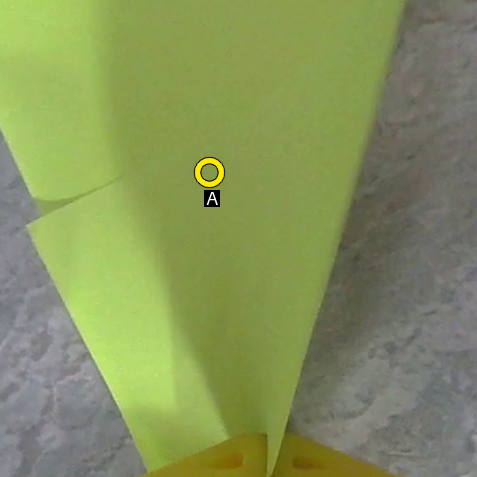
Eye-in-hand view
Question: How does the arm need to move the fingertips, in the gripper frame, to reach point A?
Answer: Left 0.4 inches, up 1.8 inches, forward 0.6 inches.

